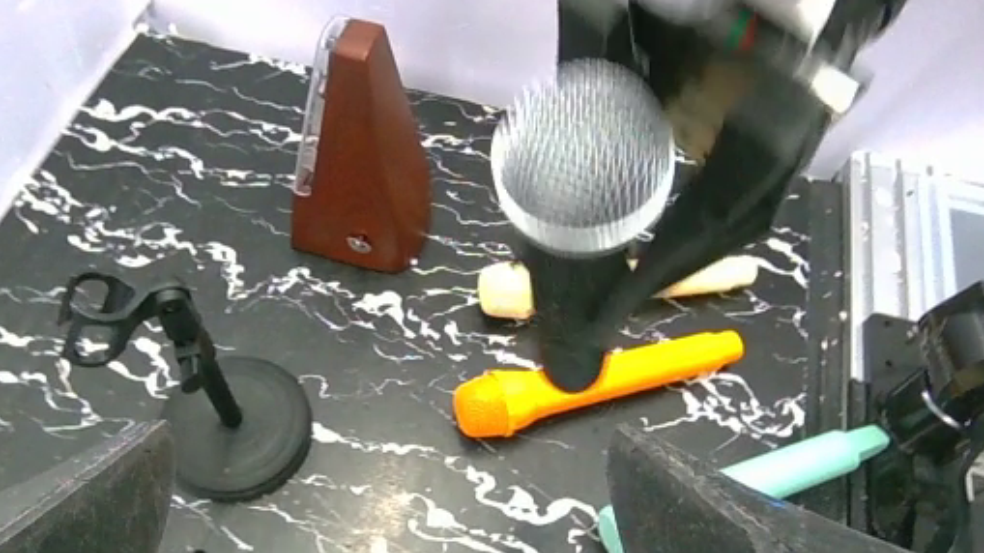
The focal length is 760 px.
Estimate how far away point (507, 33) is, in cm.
72.1
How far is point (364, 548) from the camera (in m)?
0.534
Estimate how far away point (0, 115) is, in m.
0.656
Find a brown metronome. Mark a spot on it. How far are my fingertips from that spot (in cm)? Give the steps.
Where the fingertips would meet: pixel (389, 443), depth ≈ 14.9 cm
Brown metronome: pixel (356, 151), depth ≈ 56.0 cm
Ahead = object depth - fingertip depth = 56.0 - 14.9 = 41.1 cm
Right of the fingertips ≈ -3.0 cm
Down from the fingertips ≈ -16.5 cm
Distance = √(ahead² + right² + down²) = √(41.1² + (-3.0)² + (-16.5)²) = 44.4 cm
